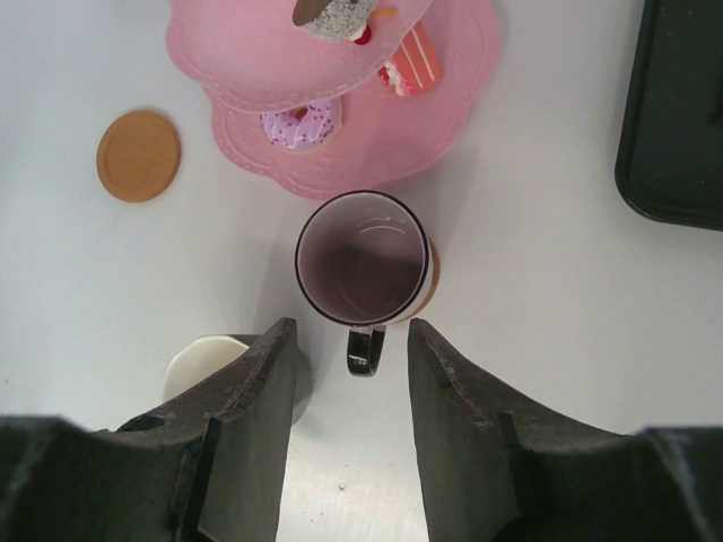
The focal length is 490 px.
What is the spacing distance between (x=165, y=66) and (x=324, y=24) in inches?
10.16

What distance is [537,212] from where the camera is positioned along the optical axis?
38.5 cm

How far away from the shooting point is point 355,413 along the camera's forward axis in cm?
40.2

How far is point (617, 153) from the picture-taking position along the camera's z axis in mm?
371

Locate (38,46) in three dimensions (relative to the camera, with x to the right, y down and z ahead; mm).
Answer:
(-342, -238, 508)

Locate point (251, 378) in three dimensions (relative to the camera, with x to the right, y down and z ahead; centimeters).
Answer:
(-2.1, 2.1, 9.5)

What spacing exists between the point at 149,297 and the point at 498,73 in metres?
0.367

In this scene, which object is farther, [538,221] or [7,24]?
[7,24]

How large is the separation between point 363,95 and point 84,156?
0.289m

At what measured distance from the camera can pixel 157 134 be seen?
0.460 meters

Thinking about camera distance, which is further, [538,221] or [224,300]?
[224,300]

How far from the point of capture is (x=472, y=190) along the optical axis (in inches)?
15.62

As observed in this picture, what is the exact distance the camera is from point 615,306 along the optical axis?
36.6 cm

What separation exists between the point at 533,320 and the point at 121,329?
1.210 ft

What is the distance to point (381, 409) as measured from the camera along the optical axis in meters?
0.397

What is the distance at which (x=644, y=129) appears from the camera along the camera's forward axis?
365 millimetres
